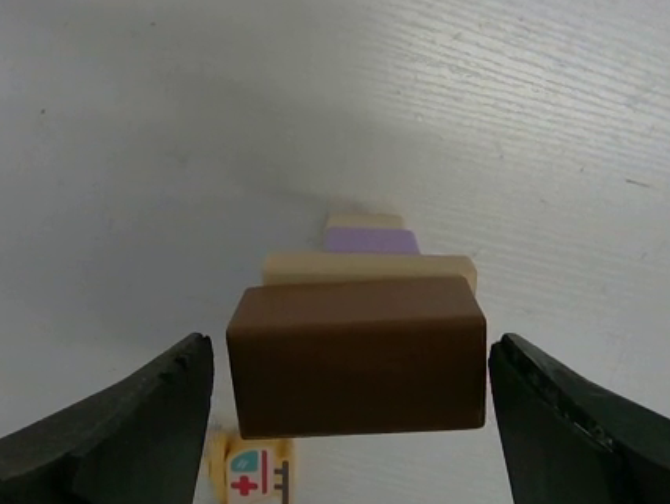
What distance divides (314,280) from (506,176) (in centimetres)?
10.3

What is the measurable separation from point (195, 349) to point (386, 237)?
0.098m

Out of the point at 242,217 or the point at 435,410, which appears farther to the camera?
the point at 242,217

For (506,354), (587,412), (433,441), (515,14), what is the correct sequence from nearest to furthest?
(587,412), (506,354), (515,14), (433,441)

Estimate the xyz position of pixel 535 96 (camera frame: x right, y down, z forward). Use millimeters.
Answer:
(74, -57, 223)

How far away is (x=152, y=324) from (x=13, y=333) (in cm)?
5.8

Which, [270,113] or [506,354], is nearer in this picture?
[506,354]

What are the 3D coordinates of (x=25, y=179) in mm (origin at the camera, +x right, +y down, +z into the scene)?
(-117, -27, 238)

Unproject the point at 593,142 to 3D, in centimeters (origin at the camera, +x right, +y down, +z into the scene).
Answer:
(9.7, -4.1, 22.7)

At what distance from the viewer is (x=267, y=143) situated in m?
0.231

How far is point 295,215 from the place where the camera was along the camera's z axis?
0.783 feet

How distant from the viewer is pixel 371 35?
0.716ft

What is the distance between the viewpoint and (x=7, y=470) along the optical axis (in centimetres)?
7.2

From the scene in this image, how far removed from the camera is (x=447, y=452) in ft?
0.880

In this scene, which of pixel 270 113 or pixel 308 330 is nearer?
pixel 308 330

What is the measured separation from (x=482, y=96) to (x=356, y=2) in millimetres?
56

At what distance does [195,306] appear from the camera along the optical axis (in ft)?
0.823

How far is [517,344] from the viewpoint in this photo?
0.430 ft

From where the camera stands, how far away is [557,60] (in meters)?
0.219

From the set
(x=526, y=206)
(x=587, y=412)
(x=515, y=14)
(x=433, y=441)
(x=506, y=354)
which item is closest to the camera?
(x=587, y=412)

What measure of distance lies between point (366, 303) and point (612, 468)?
0.261 ft

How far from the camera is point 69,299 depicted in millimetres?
251
